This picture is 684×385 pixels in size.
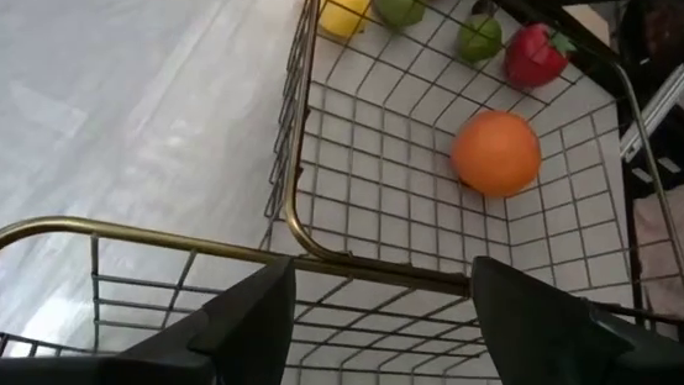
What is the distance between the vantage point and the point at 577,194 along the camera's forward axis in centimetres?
46.4

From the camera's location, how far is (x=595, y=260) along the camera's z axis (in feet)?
1.421

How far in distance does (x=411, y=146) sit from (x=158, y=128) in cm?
21.0

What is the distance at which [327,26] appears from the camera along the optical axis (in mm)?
357

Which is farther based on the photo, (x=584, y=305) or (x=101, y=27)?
(x=101, y=27)

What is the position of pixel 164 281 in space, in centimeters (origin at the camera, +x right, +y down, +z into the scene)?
(-10.5, 5.3, 23.5)

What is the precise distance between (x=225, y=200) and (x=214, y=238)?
0.028m

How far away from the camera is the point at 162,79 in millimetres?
282

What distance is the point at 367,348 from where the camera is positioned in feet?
0.900

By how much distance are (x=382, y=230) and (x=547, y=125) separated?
29.8 centimetres

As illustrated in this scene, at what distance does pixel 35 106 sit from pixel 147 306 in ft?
0.455

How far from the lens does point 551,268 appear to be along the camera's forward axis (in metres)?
0.392

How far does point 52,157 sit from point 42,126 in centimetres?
2.1

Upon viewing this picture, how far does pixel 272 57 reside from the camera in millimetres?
332

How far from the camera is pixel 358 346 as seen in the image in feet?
0.890

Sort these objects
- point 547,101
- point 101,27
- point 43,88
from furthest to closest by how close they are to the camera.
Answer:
point 547,101 > point 101,27 > point 43,88

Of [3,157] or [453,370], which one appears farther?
[453,370]

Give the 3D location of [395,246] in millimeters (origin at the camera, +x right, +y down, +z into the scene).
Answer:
(43, 43, 318)

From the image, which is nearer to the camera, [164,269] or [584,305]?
[584,305]

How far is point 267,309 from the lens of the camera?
8.0 cm

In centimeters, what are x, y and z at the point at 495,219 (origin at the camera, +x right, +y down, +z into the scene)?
(14.8, 2.6, 38.2)

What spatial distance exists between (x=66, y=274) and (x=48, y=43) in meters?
0.149

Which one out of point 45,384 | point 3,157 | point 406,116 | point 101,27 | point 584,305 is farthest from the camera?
point 406,116
